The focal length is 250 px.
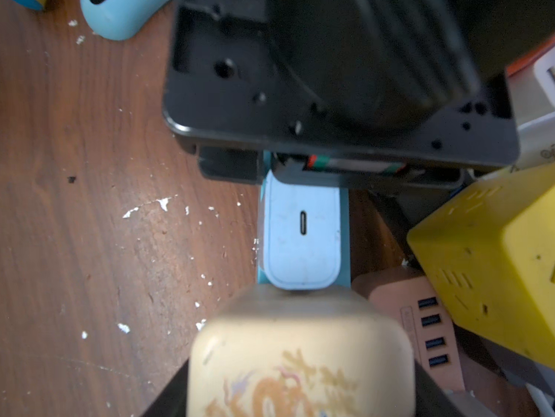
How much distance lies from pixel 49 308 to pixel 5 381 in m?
0.05

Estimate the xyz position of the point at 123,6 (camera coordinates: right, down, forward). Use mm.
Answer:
(-102, -125, 169)

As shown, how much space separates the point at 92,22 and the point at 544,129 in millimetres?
287

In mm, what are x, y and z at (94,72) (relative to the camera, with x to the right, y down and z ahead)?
(-127, -88, 178)

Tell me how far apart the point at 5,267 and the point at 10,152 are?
0.07 meters

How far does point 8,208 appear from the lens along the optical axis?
0.547ft

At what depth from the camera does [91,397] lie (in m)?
0.16

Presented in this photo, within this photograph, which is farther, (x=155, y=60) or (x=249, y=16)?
(x=155, y=60)

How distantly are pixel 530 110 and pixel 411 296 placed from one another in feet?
0.41

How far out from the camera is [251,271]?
0.17 meters

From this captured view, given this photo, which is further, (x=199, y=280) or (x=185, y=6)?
(x=199, y=280)

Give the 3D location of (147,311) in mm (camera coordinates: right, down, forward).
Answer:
(-86, 64, 168)

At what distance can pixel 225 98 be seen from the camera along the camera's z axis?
2.57 inches

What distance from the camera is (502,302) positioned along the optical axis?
0.10m

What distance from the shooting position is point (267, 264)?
0.278ft

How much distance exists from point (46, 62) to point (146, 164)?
3.71 inches

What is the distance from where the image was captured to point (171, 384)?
0.06m

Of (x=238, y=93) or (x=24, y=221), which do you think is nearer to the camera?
(x=238, y=93)

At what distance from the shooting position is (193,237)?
17.4cm

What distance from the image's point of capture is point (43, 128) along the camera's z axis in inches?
6.77

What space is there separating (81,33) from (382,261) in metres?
0.26
